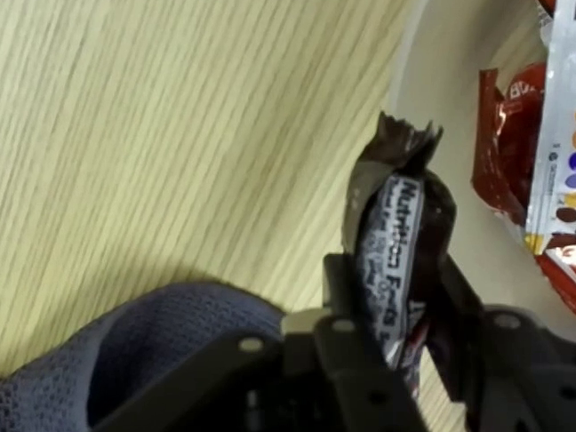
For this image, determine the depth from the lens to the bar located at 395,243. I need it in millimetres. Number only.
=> 148
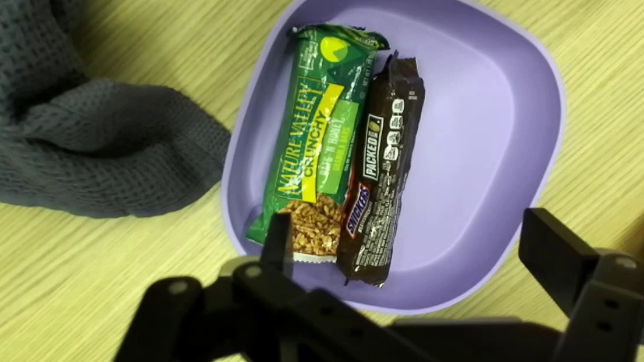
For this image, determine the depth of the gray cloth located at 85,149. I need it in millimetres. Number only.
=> 204
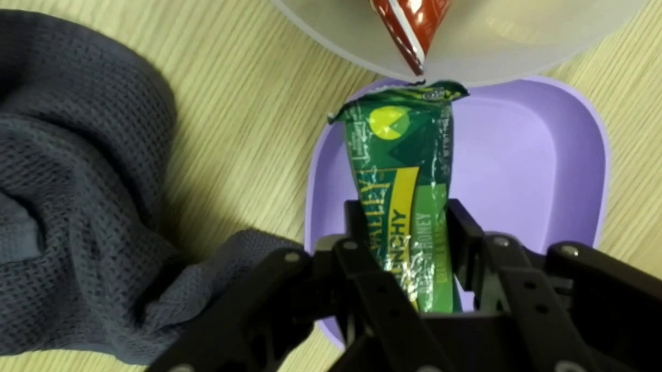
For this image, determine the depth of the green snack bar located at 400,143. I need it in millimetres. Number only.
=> 155
